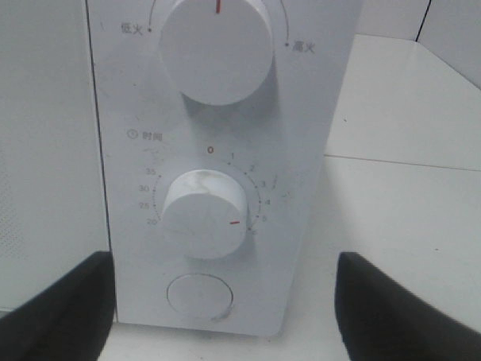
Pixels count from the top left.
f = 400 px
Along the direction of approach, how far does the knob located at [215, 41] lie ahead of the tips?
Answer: 3.3 cm
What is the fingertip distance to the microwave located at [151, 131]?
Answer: 7.2 cm
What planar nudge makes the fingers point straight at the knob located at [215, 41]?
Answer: 0.3 cm to the left / 6.7 cm up
